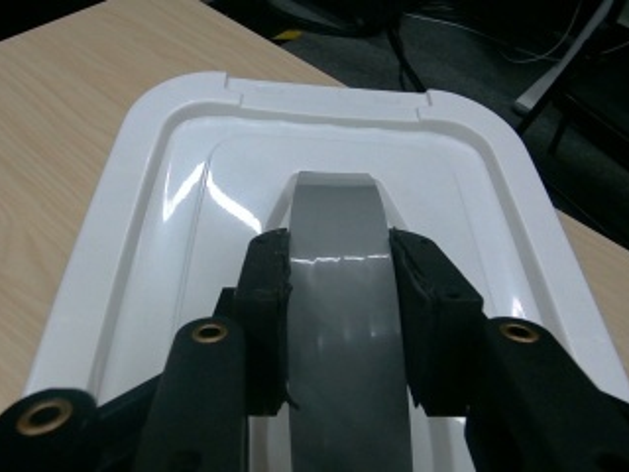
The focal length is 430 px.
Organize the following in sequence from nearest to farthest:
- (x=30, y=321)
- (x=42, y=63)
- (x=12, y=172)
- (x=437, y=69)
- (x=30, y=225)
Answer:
(x=30, y=321) < (x=30, y=225) < (x=12, y=172) < (x=42, y=63) < (x=437, y=69)

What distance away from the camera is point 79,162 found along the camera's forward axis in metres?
0.363

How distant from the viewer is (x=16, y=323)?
28.1cm

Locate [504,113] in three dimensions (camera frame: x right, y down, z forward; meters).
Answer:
(0.688, -0.447, 1.570)

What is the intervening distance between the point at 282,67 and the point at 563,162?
4.228ft

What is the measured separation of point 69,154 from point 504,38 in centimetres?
195.9

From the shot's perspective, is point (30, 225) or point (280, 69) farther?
point (280, 69)

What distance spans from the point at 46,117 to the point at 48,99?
0.025m

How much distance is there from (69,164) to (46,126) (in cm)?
5.4

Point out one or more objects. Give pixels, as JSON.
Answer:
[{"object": "lid", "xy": [181, 197]}]

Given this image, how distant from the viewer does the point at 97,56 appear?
444mm

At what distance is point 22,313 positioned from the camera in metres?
0.286

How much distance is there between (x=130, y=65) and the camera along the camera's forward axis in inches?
17.45

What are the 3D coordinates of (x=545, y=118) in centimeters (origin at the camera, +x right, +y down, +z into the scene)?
(82.8, -42.0, 155.3)

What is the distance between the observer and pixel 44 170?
1.155ft

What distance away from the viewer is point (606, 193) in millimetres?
1387

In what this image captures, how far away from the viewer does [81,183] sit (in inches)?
13.80

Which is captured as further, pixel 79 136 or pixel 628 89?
pixel 628 89
